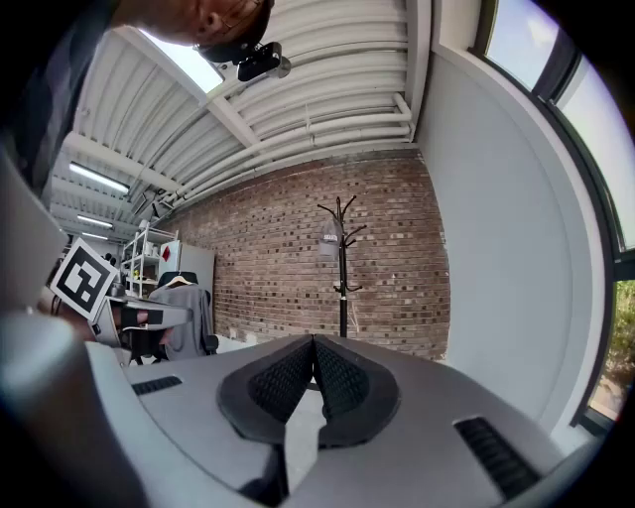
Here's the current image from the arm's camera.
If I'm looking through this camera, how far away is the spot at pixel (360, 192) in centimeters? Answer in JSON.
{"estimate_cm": 147}
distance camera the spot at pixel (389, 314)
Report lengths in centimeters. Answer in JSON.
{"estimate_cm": 122}
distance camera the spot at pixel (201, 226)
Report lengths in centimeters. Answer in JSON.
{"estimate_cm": 222}
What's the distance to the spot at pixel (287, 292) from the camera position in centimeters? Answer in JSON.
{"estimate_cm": 153}
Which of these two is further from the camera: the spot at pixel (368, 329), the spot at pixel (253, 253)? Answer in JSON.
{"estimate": "spot at pixel (253, 253)"}
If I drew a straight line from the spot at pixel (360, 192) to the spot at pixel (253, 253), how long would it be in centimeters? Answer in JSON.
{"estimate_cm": 141}
